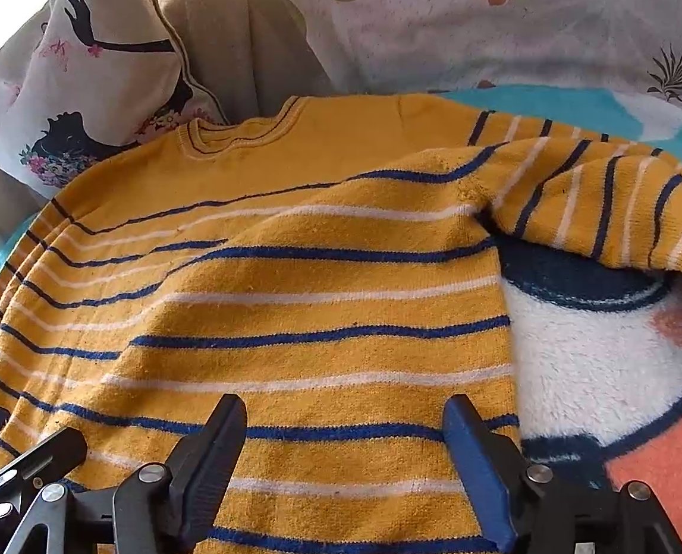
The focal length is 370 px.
Operator: Give the depth of point <121, 380> relative to the camera.
Robot: Approx. 14.4 cm
Operator: Check which of point <335, 547> and point <505, 164> is farther from the camera.
Robot: Point <505, 164>
Operator: Need depth of point <380, 131> from the camera.
Robot: Approx. 24.3 cm
Operator: Checking: how far is point <583, 400> from my camera right now?
Robot: Approx. 10.8 cm
